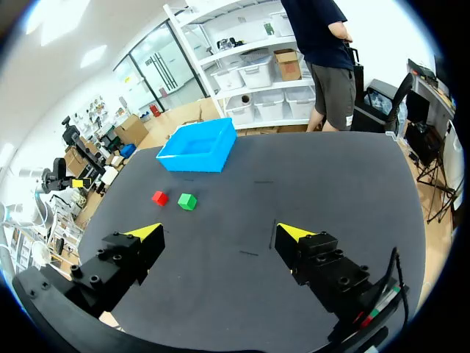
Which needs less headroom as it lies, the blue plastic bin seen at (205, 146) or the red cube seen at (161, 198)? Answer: the red cube
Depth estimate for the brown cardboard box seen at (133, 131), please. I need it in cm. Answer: 286.5cm
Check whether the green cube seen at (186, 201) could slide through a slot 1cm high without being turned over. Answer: nope
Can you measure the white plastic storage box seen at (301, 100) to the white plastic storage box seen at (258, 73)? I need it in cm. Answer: 45.6cm
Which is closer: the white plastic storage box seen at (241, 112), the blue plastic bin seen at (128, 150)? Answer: the white plastic storage box
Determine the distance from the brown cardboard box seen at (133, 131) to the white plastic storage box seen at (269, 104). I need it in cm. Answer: 288.3cm
